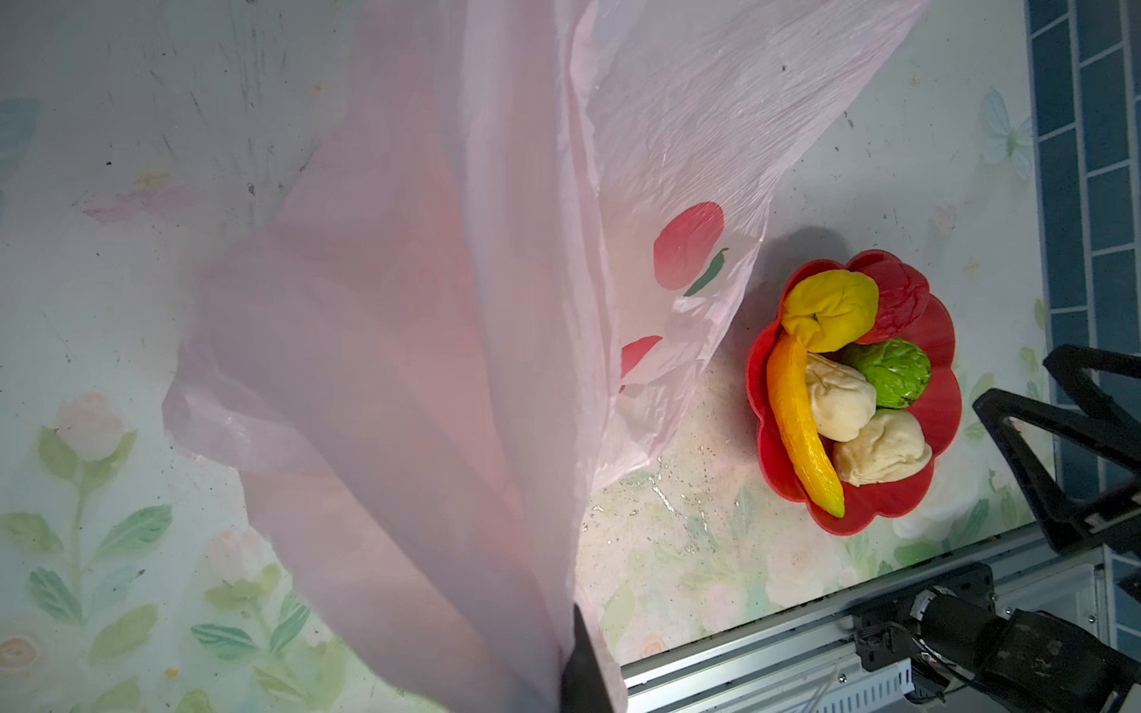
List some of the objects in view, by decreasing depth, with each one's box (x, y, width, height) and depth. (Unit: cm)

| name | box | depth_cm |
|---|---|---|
| white dumpling | [833, 409, 99, 77] | 37.7 |
| green vegetable | [840, 338, 91, 71] | 37.1 |
| yellow bell pepper | [767, 332, 78, 186] | 36.7 |
| white dumpling | [806, 353, 71, 89] | 36.2 |
| red toy vegetable | [851, 256, 80, 89] | 35.3 |
| yellow bell pepper | [781, 269, 98, 84] | 33.6 |

